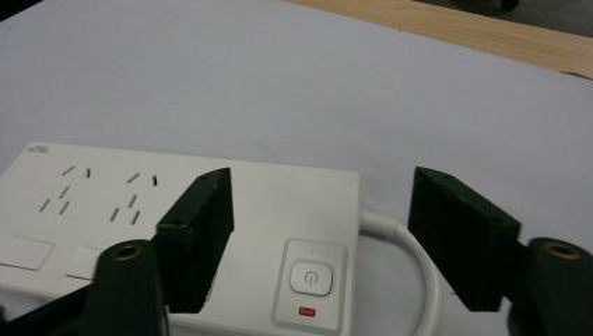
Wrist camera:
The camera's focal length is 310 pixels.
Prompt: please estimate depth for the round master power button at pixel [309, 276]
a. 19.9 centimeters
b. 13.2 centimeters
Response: b

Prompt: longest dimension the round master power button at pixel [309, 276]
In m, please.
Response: 0.018 meters.

